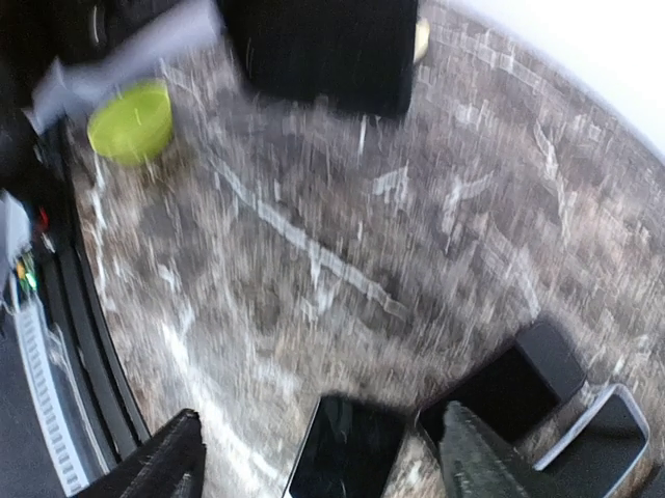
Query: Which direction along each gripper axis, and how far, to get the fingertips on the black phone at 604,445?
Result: right 23.6 cm, down 14.9 cm, forward 5.1 cm
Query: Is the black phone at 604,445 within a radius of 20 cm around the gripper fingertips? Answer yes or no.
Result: no
